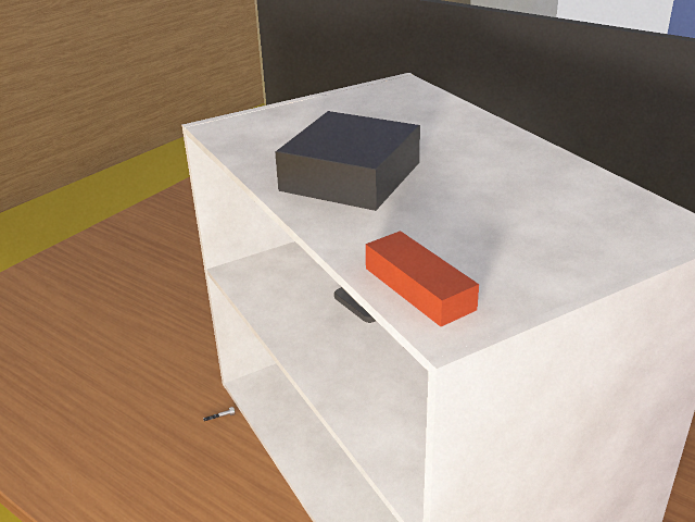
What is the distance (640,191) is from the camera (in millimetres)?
715

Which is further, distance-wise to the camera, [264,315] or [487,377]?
[264,315]

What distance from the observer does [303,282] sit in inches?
37.49

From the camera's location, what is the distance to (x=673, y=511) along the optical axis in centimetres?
89.1

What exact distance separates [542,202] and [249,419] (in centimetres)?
52.3

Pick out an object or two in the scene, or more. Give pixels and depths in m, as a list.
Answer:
- block (421,277): 0.563 m
- box (349,159): 0.695 m

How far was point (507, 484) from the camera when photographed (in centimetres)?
63.0

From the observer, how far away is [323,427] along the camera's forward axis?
1.009m

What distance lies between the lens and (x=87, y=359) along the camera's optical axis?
3.797 ft

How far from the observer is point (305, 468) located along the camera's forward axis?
37.48 inches

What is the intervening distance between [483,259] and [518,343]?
0.100m

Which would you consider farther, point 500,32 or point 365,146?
point 500,32

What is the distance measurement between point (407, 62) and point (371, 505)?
0.926 metres

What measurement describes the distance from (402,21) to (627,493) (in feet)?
3.350

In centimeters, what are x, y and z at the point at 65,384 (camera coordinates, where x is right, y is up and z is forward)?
(-41.0, -17.9, 111.1)

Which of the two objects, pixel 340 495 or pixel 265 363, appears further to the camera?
pixel 265 363

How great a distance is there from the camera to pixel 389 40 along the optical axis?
1.523 metres

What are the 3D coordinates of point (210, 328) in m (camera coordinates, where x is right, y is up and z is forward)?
(-0.218, -0.108, 1.212)
